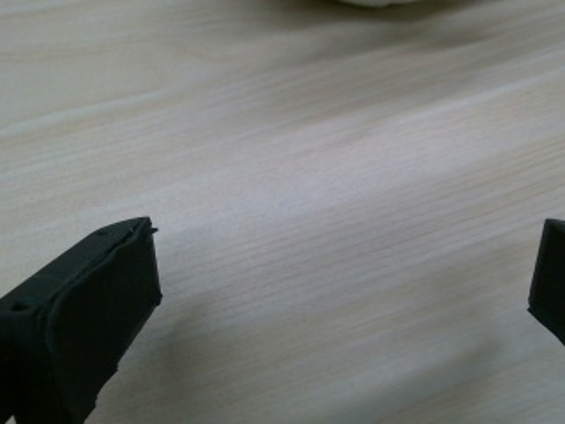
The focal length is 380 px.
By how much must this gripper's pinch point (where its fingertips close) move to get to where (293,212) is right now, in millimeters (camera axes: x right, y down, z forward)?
(-14, -7, 7)

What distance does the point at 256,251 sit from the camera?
114mm

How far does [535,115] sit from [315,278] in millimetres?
102

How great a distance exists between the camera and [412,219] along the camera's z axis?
117 millimetres

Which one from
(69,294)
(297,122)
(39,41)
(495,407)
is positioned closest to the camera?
(69,294)

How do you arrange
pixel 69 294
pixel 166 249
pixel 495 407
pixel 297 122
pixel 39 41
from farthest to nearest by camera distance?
1. pixel 39 41
2. pixel 297 122
3. pixel 166 249
4. pixel 495 407
5. pixel 69 294

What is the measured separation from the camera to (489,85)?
141 millimetres

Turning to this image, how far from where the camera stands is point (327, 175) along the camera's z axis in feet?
0.411

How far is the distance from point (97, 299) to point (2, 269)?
66 mm

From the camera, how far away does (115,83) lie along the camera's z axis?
0.148m

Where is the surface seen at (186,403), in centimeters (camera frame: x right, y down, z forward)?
(-2.4, 4.8, 9.7)

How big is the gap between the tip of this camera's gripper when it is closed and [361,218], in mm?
10

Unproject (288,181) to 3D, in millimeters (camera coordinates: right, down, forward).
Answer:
(2, -10, 125)

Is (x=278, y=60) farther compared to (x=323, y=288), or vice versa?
(x=278, y=60)

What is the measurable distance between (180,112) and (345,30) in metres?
0.076

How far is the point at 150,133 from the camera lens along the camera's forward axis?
0.136m

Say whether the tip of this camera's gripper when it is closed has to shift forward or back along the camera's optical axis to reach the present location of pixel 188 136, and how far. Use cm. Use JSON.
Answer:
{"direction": "forward", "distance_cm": 2.2}

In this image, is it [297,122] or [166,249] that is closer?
[166,249]

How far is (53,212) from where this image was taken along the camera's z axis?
12.3 cm

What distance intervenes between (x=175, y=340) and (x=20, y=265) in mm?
52

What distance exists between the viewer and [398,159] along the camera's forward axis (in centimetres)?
12.7

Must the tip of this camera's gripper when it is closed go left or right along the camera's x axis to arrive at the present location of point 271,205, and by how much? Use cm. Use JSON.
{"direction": "left", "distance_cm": 2.1}

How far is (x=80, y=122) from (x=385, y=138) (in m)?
0.107

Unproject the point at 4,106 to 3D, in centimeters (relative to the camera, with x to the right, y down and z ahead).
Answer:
(-10.0, -3.8, 14.4)

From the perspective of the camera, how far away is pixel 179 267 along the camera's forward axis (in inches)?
4.45

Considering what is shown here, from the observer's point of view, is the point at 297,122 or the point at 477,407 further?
the point at 297,122

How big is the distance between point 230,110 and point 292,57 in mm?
35
